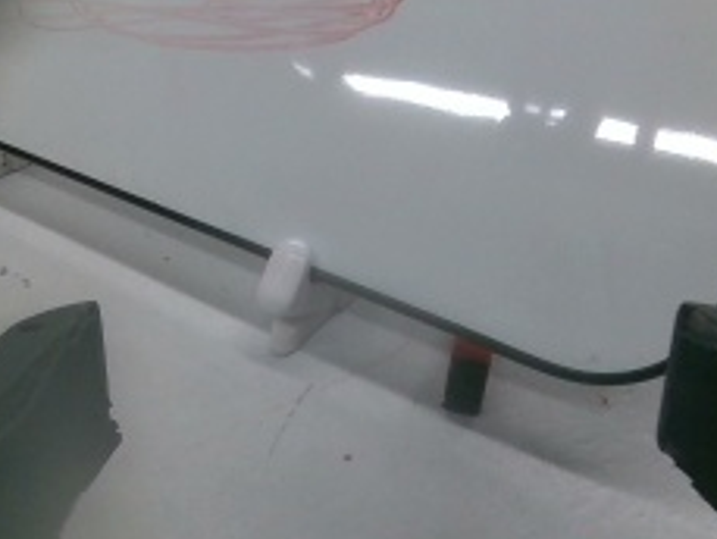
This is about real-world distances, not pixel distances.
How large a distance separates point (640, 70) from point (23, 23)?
0.22 metres

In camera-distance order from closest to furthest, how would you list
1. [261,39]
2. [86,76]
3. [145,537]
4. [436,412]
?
[145,537] < [436,412] < [261,39] < [86,76]

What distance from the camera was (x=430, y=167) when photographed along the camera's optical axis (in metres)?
0.19

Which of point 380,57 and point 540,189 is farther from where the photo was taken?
point 380,57

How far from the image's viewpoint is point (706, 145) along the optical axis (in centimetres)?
16.5

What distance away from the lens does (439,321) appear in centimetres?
18.3

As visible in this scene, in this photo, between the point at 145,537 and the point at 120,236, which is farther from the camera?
the point at 120,236

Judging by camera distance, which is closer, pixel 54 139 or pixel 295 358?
pixel 295 358

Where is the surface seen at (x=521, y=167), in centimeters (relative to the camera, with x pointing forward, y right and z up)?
(18.0, 4.2, 2.6)

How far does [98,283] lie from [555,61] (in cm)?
16.0

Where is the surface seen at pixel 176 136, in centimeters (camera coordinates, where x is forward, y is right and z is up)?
(22.1, -6.0, 4.3)

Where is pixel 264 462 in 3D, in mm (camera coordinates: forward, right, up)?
(176, -25, -51)

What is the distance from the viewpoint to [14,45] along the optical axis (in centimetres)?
25.5

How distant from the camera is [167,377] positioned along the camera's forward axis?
0.648 ft

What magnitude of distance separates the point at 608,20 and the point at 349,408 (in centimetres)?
12.2

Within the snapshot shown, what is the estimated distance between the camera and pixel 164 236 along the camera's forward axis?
0.831ft

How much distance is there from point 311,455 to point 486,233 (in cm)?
7.4

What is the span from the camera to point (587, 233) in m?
0.17

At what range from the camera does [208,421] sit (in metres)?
0.19

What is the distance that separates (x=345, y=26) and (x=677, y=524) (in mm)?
160

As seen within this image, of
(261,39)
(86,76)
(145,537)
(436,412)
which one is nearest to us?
(145,537)

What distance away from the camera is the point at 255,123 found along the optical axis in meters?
0.21

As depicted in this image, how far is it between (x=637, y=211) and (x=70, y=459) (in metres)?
0.14
